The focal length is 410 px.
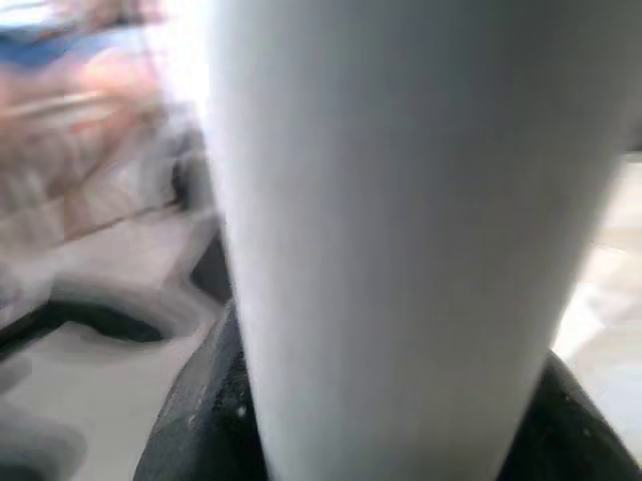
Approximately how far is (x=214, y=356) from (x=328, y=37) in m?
0.05

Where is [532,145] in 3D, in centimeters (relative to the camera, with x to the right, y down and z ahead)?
(2.3, -1.0, 4.3)

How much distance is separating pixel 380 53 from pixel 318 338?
0.04m

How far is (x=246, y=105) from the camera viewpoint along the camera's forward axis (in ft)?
0.16

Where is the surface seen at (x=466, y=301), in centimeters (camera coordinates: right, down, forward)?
(1.8, 0.8, 5.1)

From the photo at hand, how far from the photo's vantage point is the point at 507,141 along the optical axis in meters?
0.04

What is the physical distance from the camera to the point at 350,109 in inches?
1.70

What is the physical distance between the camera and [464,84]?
0.04 metres

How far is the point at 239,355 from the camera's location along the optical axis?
6.2 cm

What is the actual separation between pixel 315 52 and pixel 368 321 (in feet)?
0.11

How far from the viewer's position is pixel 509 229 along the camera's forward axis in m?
0.05

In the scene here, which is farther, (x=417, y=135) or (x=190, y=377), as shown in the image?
(x=190, y=377)

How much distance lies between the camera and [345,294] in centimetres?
5.2

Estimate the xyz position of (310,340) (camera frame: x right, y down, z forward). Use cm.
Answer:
(-0.1, 1.4, 5.6)

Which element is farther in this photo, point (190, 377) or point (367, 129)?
point (190, 377)

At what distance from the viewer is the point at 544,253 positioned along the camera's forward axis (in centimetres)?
5.0

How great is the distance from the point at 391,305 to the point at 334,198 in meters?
0.01

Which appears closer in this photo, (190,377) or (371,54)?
(371,54)

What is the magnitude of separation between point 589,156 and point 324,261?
3.3cm

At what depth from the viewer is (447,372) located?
0.182 feet
